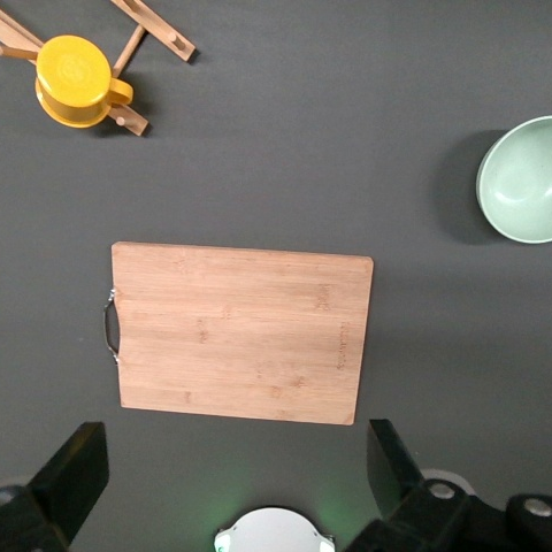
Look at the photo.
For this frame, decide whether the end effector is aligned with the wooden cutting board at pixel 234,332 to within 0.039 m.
no
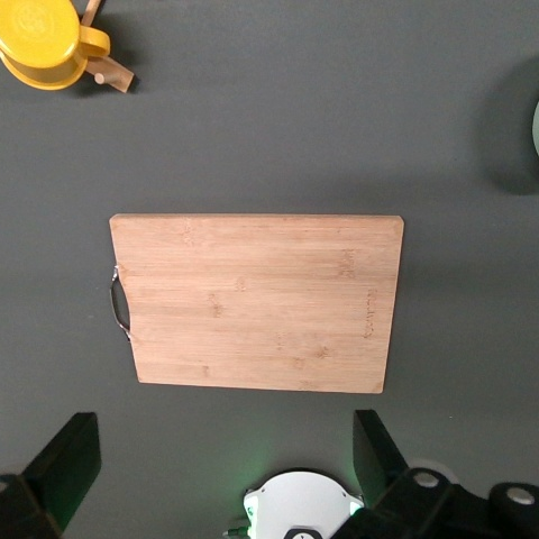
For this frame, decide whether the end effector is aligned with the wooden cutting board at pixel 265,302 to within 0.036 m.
yes
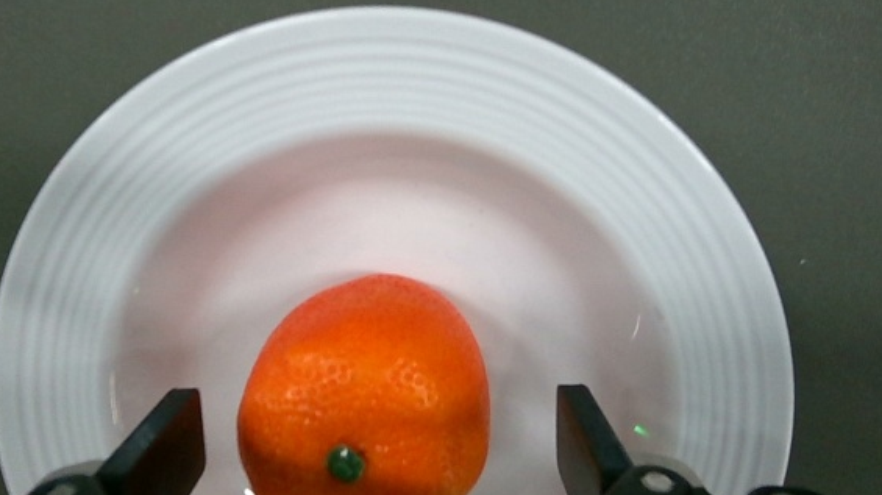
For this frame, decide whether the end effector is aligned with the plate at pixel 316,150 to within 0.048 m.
no
